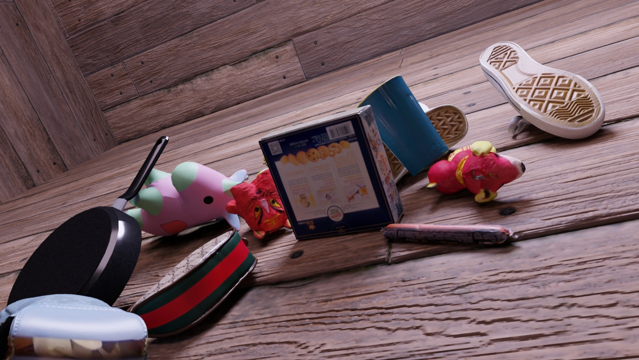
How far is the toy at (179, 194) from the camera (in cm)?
77.7
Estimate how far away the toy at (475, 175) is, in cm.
56.0
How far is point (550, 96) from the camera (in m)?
0.638
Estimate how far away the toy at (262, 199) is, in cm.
68.8
